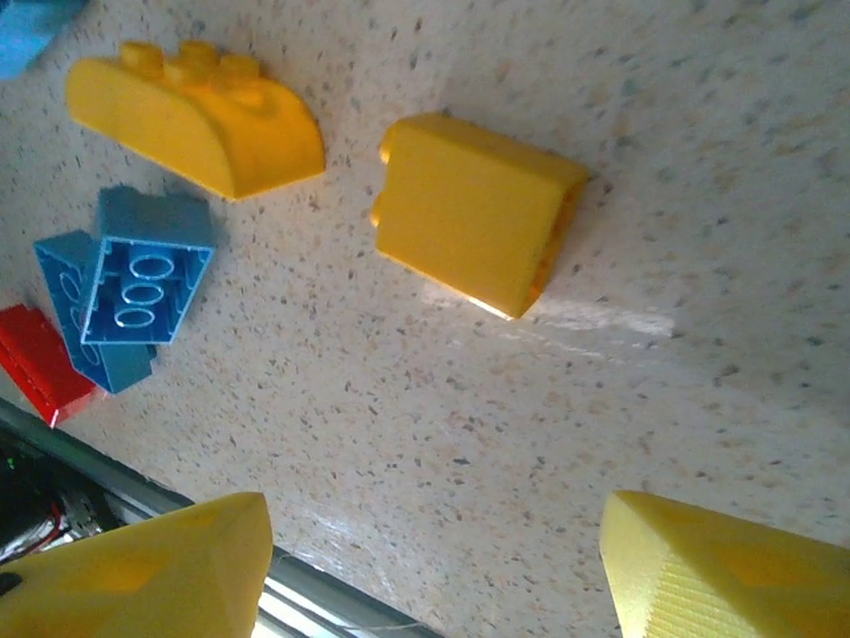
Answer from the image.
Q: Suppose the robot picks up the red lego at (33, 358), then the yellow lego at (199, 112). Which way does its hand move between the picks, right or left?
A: Right
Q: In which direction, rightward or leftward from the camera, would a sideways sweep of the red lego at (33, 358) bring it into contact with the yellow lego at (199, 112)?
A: Rightward
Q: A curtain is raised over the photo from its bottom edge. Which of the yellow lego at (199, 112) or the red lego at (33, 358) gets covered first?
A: The red lego
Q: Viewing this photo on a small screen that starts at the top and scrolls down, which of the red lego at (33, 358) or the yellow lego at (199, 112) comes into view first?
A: The yellow lego
